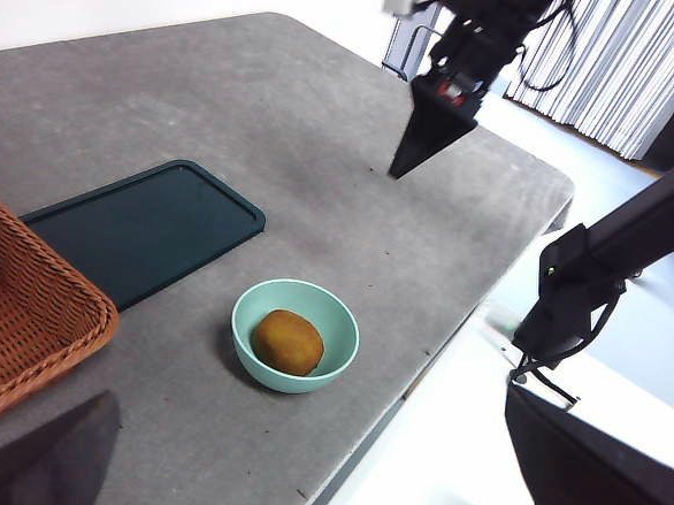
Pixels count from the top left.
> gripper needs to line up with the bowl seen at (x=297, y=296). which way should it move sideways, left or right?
Left.
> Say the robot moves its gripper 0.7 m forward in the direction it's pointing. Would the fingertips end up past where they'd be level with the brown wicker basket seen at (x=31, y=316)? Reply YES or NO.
YES.
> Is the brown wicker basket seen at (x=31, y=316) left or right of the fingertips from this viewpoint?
Left.
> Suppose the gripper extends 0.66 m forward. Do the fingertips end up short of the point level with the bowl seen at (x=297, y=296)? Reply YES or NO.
NO.
